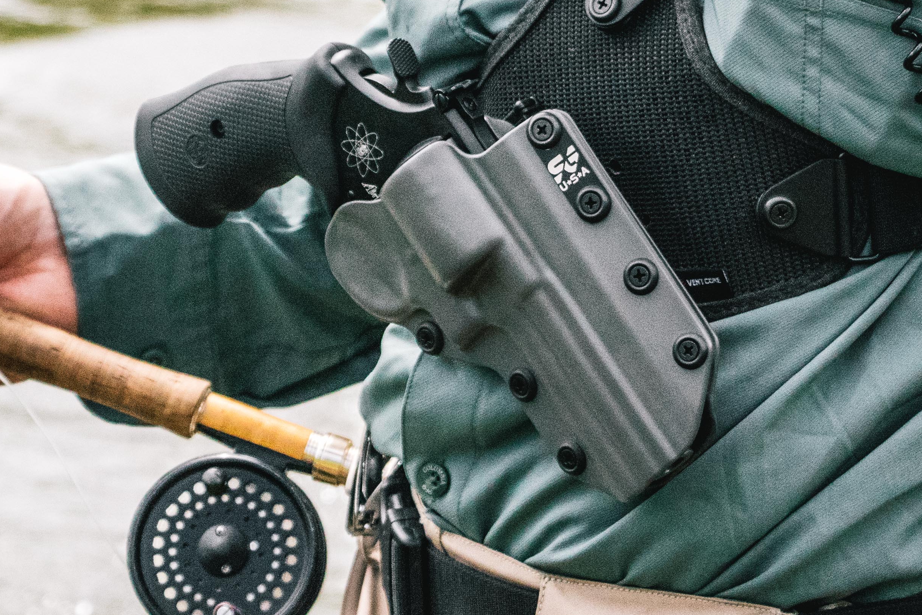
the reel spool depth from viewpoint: 128 cm
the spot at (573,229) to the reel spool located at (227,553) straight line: 29 cm
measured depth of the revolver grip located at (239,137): 122 cm
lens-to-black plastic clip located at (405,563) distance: 118 cm
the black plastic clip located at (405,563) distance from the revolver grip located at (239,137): 19 cm
